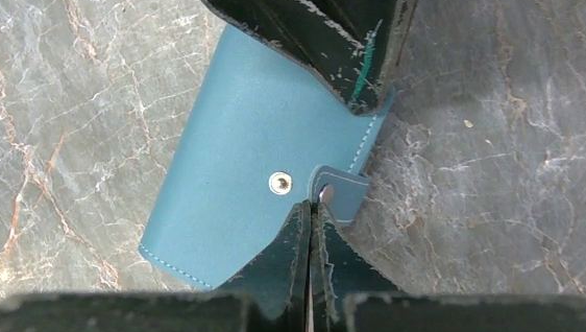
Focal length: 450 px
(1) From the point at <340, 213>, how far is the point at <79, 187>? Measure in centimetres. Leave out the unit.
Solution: 13.0
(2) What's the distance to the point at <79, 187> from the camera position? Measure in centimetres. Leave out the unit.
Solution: 21.9
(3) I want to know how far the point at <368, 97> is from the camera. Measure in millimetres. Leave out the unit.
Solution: 155
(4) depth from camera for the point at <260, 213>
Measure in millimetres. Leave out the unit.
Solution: 173
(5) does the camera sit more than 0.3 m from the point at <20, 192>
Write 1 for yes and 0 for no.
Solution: 0
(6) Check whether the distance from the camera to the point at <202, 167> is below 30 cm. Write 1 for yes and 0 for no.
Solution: 1
